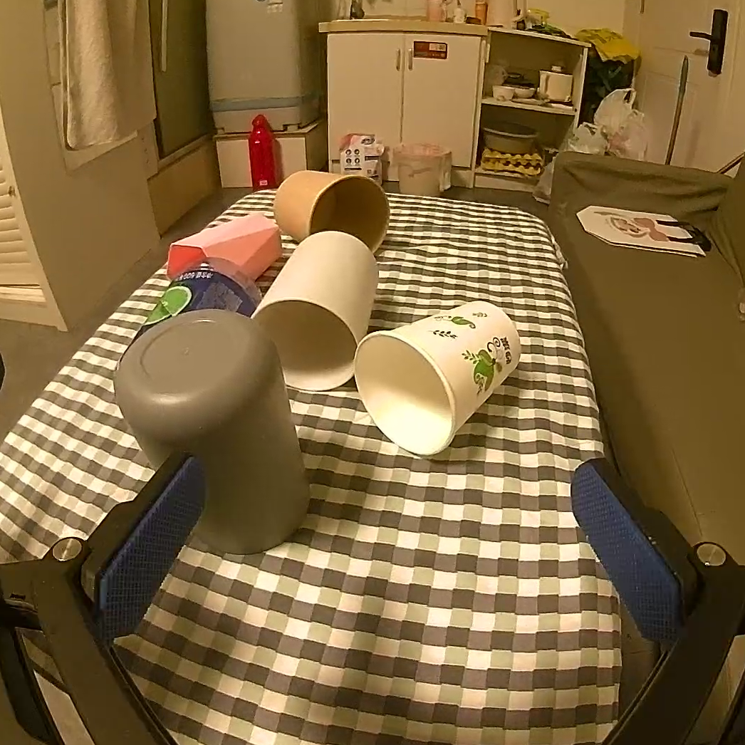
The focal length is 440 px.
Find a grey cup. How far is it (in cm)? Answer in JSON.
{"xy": [221, 422], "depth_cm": 13.9}
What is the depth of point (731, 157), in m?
1.045
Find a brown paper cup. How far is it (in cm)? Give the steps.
Pixel: (331, 207)
Endpoints: (273, 202), (388, 215)
Span in pixels = √((388 − 273)² + (215 − 202)²) = 116 px
Physical span ≈ 11.3 cm
Depth = focal length × physical span ÷ span in pixels = 440 × 11.3 ÷ 116 = 42.9 cm
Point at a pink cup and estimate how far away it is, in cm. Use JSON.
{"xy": [226, 244], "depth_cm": 32.6}
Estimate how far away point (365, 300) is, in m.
0.280
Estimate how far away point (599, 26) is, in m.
1.738
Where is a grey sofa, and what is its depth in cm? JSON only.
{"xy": [676, 350], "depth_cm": 62.8}
